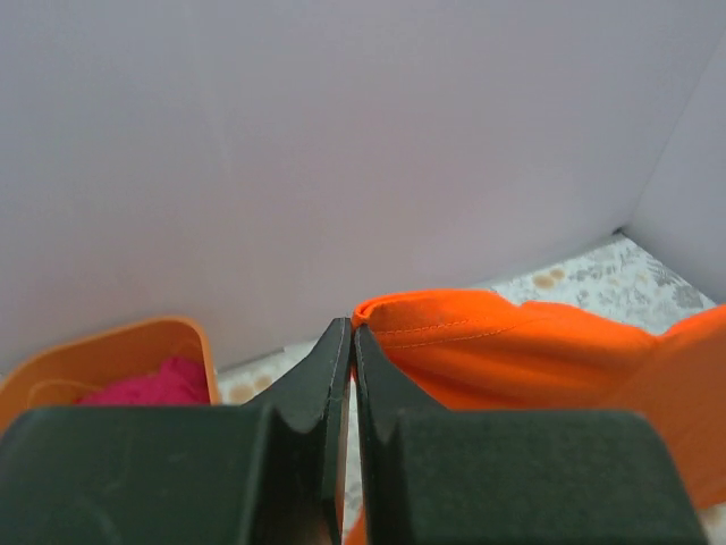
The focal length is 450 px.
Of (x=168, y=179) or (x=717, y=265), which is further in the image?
(x=717, y=265)

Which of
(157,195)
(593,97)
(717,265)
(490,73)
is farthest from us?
(717,265)

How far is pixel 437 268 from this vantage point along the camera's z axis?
2.746 feet

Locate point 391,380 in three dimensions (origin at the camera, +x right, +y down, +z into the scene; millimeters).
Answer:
(8, 22, 93)

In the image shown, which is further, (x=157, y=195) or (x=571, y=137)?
(x=571, y=137)

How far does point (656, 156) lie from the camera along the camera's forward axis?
871mm

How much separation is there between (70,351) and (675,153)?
110.6 centimetres

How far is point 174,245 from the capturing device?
60.1cm

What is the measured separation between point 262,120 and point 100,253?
0.270 metres

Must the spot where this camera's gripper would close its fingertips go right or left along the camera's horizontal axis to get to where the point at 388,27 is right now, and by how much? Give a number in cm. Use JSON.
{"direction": "right", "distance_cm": 4.2}

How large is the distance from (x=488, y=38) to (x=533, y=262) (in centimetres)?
49.1

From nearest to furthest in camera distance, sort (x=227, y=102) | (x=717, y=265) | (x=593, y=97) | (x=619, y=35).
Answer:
1. (x=227, y=102)
2. (x=619, y=35)
3. (x=593, y=97)
4. (x=717, y=265)

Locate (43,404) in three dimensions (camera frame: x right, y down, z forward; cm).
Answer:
(-44.6, 18.4, 63.1)

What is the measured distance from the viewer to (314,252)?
0.700 metres

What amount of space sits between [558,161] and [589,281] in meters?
0.257

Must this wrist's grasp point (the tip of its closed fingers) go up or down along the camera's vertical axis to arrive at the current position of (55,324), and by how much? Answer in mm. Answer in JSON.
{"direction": "down", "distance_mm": 48}

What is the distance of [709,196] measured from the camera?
32.03 inches

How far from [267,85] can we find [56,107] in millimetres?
218

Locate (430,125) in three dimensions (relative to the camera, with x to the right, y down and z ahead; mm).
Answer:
(108, -213, 627)

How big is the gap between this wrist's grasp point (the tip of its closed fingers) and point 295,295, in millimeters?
605

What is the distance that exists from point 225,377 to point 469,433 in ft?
2.572

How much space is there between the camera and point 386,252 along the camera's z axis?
0.760 m

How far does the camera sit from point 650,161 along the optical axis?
87.6cm

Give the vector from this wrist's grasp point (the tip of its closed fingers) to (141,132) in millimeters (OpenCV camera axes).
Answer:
(-236, -179, 343)

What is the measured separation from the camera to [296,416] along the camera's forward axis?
73 mm

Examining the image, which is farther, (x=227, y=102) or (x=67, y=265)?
(x=67, y=265)

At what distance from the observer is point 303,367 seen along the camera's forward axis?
0.101 metres
